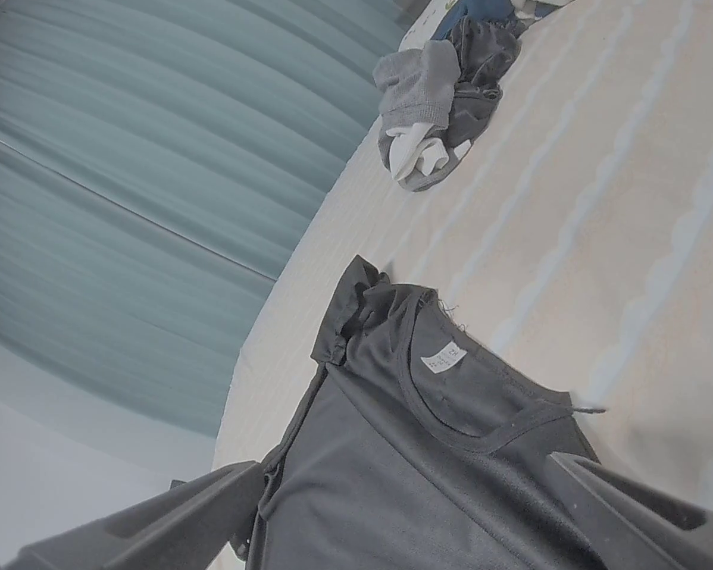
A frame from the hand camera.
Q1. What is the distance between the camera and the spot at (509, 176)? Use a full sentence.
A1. The z-distance from the camera to the spot at (509, 176) is 265 millimeters.

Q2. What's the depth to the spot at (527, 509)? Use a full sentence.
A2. The spot at (527, 509) is at a depth of 115 millimeters.

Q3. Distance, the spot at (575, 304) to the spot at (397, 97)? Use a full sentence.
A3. As the crow flies, the spot at (575, 304) to the spot at (397, 97) is 339 millimeters.

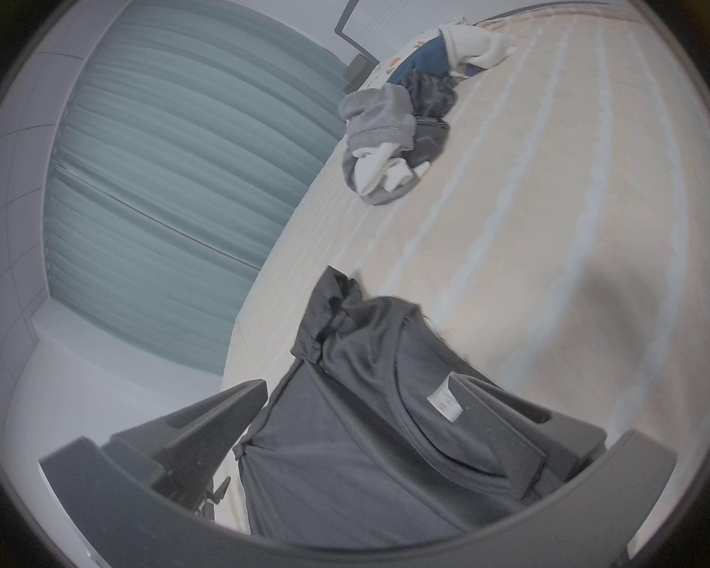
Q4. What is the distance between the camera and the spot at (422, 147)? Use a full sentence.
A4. The z-distance from the camera to the spot at (422, 147) is 237 millimeters.

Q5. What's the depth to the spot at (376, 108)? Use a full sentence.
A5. The spot at (376, 108) is at a depth of 234 millimeters.

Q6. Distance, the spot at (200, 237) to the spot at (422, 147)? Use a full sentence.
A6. As the crow flies, the spot at (200, 237) to the spot at (422, 147) is 1671 millimeters.

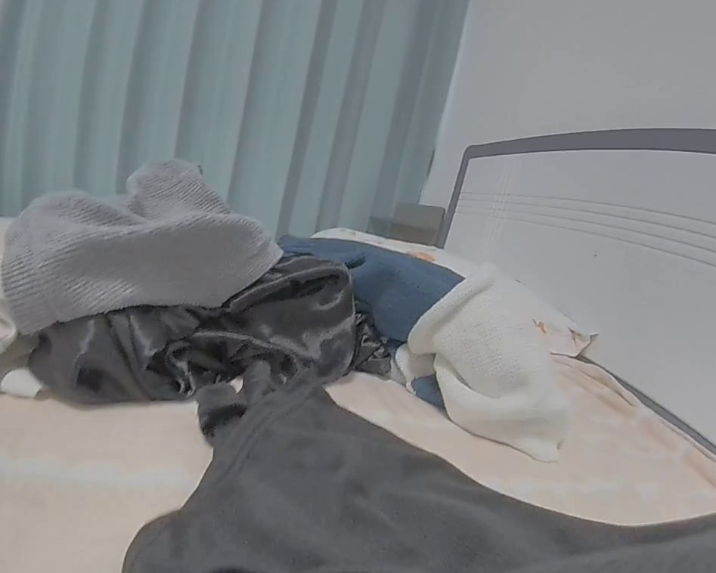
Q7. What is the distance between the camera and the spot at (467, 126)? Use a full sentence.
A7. The z-distance from the camera to the spot at (467, 126) is 1352 millimeters.

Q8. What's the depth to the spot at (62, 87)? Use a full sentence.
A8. The spot at (62, 87) is at a depth of 1137 millimeters.

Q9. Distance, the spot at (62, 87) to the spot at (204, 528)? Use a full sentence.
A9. As the crow flies, the spot at (62, 87) to the spot at (204, 528) is 1637 millimeters.

